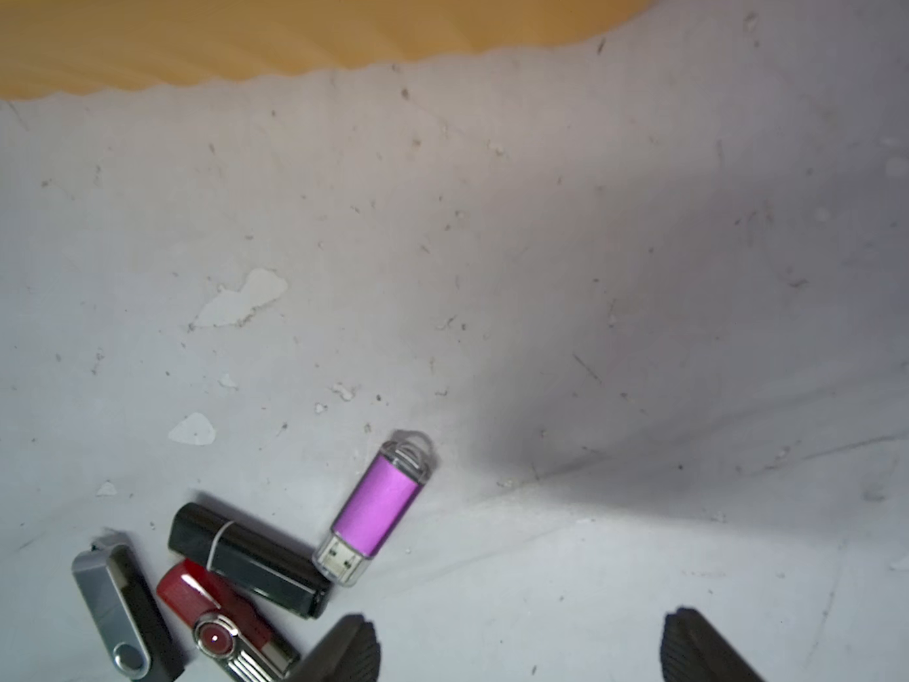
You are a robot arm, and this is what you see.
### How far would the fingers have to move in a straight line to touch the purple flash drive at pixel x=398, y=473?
63mm

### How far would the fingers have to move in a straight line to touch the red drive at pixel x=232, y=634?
124mm

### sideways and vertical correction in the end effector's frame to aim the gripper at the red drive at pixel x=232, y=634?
left: 102mm, down: 57mm

